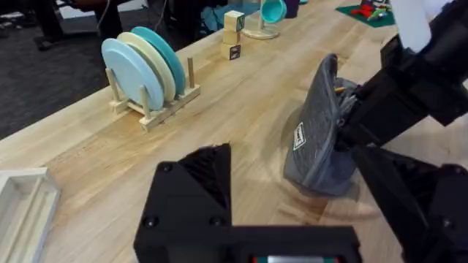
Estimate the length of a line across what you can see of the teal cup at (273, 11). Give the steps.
Physical size ≈ 6.3 cm
Endpoints: (260, 11), (286, 11)
Apparent size = 286 - 260 = 26 px
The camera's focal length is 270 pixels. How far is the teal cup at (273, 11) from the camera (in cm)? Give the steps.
Distance = focal length × physical size / apparent size = 270 × 6.3 / 26 = 65.4 cm
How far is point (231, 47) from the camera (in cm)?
54.9
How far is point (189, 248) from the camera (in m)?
0.09
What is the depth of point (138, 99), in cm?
39.5
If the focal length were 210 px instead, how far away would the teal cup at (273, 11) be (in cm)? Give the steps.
Distance = focal length × physical size / apparent size = 210 × 6.3 / 26 = 50.9 cm
